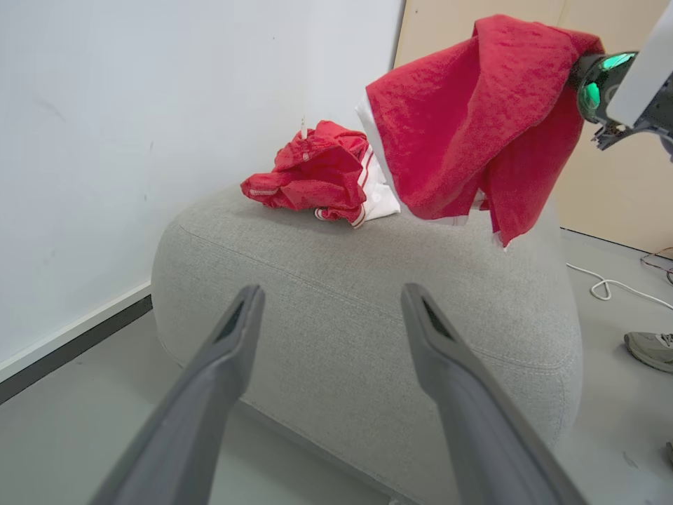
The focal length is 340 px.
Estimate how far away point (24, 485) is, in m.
0.44
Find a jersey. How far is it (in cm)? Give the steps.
Location: (317, 176)
Opposite edges: (315, 216), (338, 124)
Size in the image = √((338 − 315)² + (216 − 124)²) = 95 px
True size ≈ 12.5 cm
Depth = focal length × true size / size in the image = 340 × 12.5 / 95 = 44.7 cm
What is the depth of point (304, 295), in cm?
37.7
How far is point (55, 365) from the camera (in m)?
0.59
